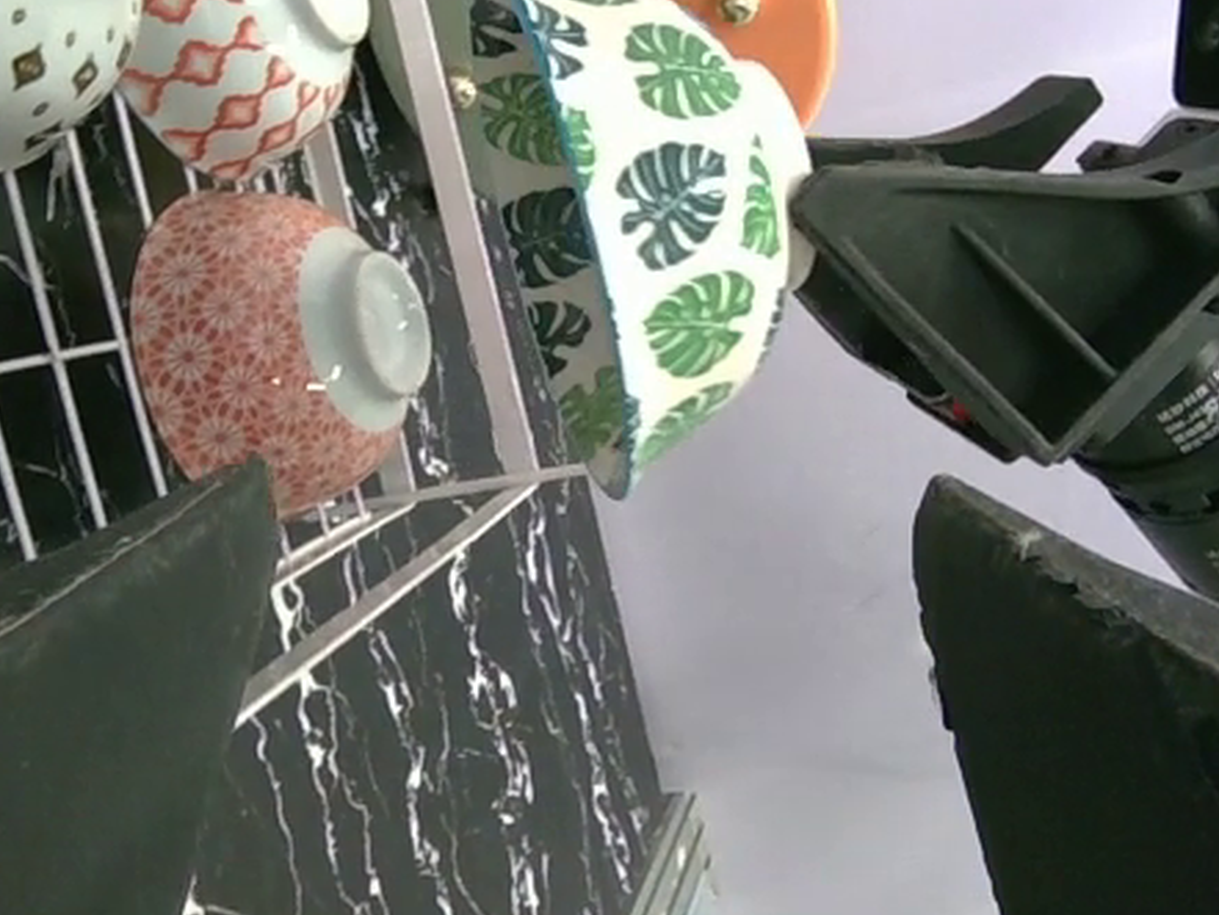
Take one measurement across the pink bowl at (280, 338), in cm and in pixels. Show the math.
Physical size: about 9.1 cm
Edges: (133, 291), (406, 404)
Size in pixels = sqrt((406 - 133)^2 + (404 - 291)^2) = 295 px
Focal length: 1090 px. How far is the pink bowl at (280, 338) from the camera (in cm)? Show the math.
Distance from the camera = focal length * physical size / size in pixels = 1090 * 9.1 / 295 = 33.6 cm
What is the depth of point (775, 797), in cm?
87.2
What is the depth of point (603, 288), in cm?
18.6
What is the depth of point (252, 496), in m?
0.143
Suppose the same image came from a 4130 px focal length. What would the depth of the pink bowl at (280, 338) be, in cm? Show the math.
Distance from the camera = focal length * physical size / size in pixels = 4130 * 9.1 / 295 = 127.4 cm
